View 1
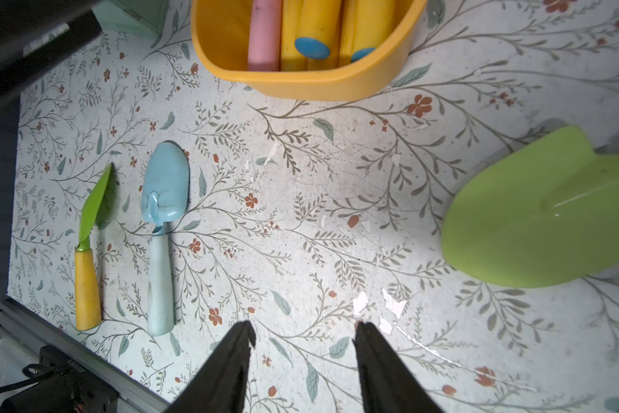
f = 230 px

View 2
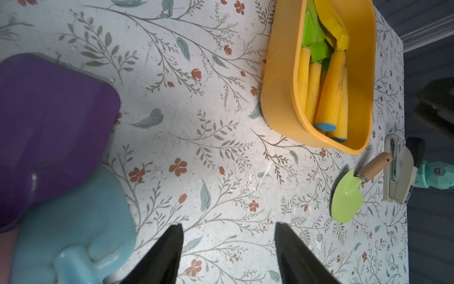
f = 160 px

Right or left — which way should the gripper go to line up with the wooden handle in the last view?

right

